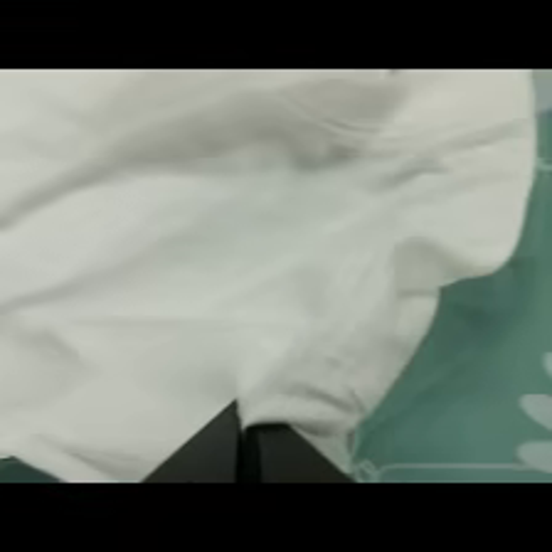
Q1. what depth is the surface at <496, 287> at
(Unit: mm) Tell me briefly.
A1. The depth is 227 mm.

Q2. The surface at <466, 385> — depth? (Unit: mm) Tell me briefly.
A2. It's 241 mm away.

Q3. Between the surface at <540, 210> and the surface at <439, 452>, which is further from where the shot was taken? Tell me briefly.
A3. The surface at <439, 452> is deeper.

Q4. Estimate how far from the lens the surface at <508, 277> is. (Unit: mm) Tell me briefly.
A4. Estimated at 224 mm.

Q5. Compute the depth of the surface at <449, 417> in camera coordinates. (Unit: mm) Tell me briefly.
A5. Around 246 mm.

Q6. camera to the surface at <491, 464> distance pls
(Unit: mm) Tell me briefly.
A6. Maybe 241 mm.

